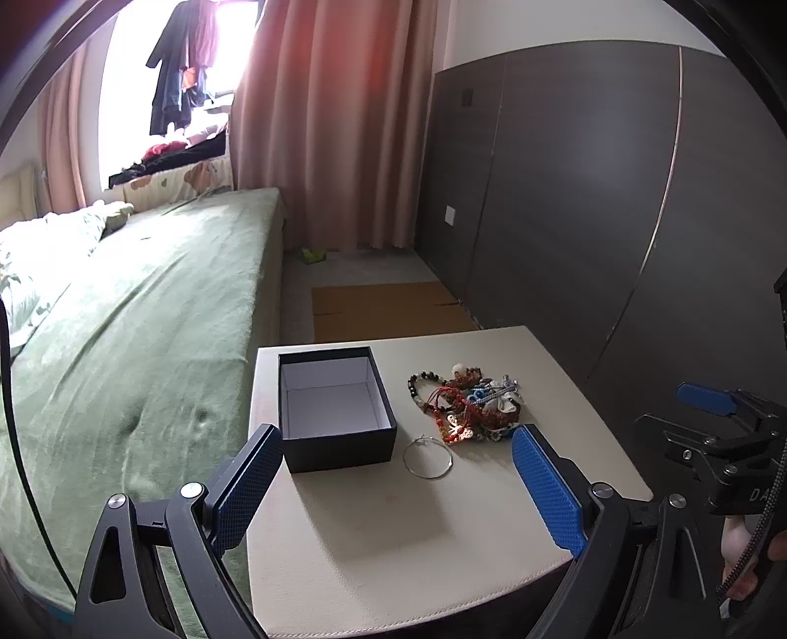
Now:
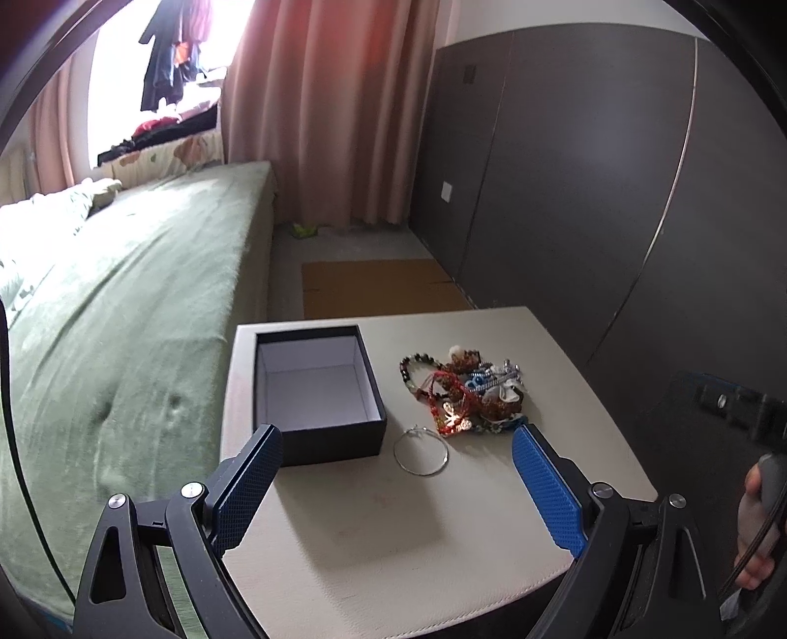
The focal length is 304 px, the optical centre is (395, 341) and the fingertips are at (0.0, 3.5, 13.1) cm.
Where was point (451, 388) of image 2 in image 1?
[454, 401]
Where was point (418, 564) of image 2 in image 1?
[426, 556]
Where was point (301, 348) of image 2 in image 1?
[319, 367]
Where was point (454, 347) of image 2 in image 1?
[457, 365]
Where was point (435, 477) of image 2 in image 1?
[440, 479]
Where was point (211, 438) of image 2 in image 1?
[237, 448]
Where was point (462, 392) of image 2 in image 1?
[463, 405]
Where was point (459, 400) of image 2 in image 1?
[461, 412]
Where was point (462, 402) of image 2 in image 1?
[464, 413]
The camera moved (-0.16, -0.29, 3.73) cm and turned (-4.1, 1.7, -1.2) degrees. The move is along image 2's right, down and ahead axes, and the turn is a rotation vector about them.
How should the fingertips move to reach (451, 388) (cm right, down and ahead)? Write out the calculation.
In image 1: (454, 401)
Lens distortion: small
Without the rotation = (454, 401) rotated by (4.1, -1.7, 1.2) degrees = (443, 380)
Disparity in x = 443 - 451 = -8 px, too small to triangulate
Depth by eye: about 29.6 cm
Right of the camera = (x - centre x) * depth / focal length = (451 - 395) * 29.6 / 304 = 5.5 cm
Down from the camera = (y - centre y) * depth / focal length = (388 - 341) * 29.6 / 304 = 4.6 cm
From the fingertips = (right, down, depth) - fingertips = (5.5, 4.6, 29.6) - (0.0, 3.5, 13.1) = (5.5, 1.1, 16.5) cm
Would the fingertips close on that exact spot? no
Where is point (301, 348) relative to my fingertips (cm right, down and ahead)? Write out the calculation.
In image 1: (319, 367)
Lens distortion: small
Without the rotation = (319, 367) rotated by (4.1, -1.7, 1.2) degrees = (309, 344)
Disparity in x = 309 - 301 = 8 px, too small to triangulate
Depth by eye: about 29.4 cm
Right of the camera: about -9.5 cm
Down from the camera: about 0.7 cm
From the fingertips = (right, down, depth) - fingertips = (-9.5, 0.7, 29.4) - (0.0, 3.5, 13.1) = (-9.5, -2.8, 16.3) cm
Would the fingertips close on that exact spot? no
